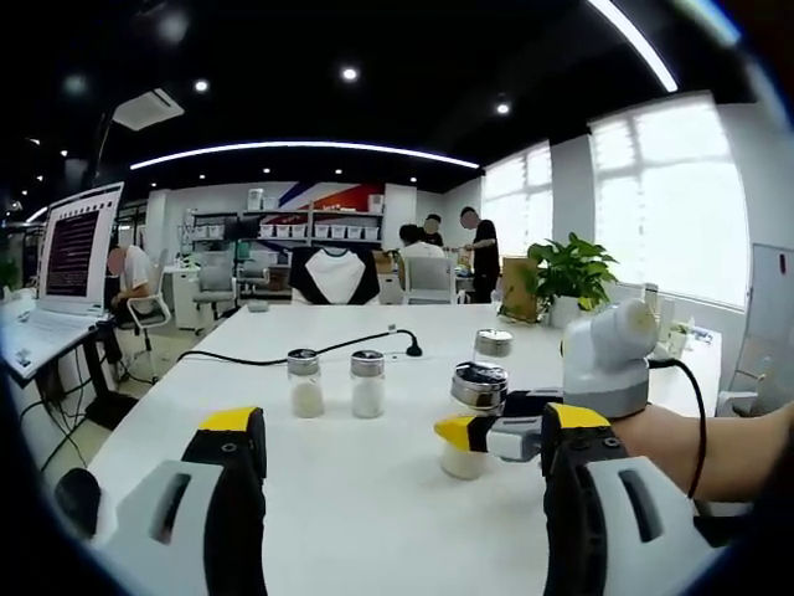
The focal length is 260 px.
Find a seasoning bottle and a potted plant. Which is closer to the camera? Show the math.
Seasoning bottle: at (367, 378), depth ≈ 31.8 cm
Potted plant: at (572, 276), depth ≈ 75.2 cm
Compare the depths: 31.8 < 75.2
Closer to the camera: seasoning bottle
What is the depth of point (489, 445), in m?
0.16
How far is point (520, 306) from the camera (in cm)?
93.1
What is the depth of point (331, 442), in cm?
26.6
